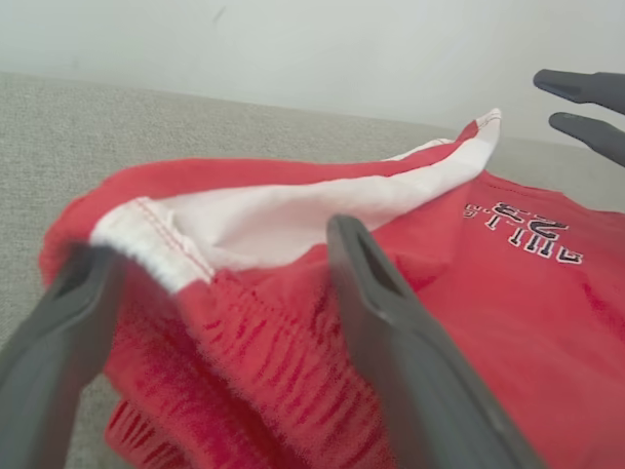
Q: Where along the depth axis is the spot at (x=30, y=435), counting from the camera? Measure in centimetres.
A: 6.0 cm.
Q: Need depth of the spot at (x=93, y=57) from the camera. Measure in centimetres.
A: 41.6 cm.
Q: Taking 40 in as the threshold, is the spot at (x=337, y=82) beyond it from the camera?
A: No.
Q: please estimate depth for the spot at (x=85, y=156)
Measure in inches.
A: 8.2 in.
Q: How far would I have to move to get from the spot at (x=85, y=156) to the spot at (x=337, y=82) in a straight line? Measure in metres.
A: 0.393 m.
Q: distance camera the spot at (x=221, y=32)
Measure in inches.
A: 17.8 in.
